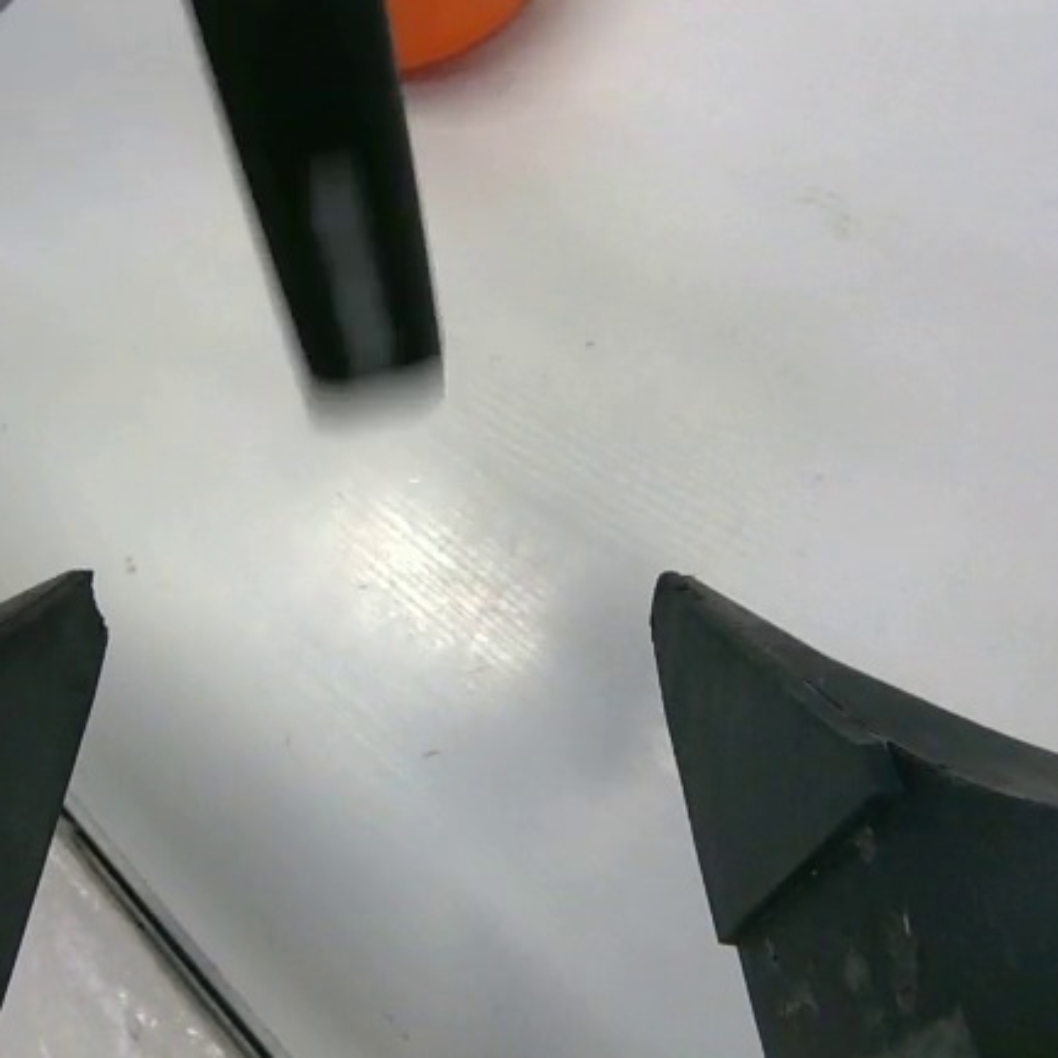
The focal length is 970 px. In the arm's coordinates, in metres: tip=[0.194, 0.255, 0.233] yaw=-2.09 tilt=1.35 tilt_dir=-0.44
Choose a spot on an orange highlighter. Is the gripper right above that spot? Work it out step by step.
Orange highlighter: at (309, 77)
Where the gripper would land: (593, 801)
Gap right in the image ≈ 0.006 m (as if seen from straight overhead; perspective puts the point's pixel left of the landing spot)
Gap up in the image ≈ 0.061 m
Image right, in the arm's axes = (cos(yaw), sin(yaw)) = (cos(-2.09), sin(-2.09)) = (-0.496, -0.868)
Image up, in the arm's axes = (-sin(yaw), cos(yaw)) = (0.868, -0.496)
Move = gap right · image right + gap up · image up = 0.006 · (-0.496, -0.868) + 0.061 · (0.868, -0.496) = (0.050, -0.035) m
New position = tip + move = (0.194, 0.255) + (0.050, -0.035) = (0.244, 0.220) m
Distance to move = √(0.050² + (-0.035)²) = 0.061 m
Lined up (within 0.02 m)? 0.061 ≥ 0.02, so no
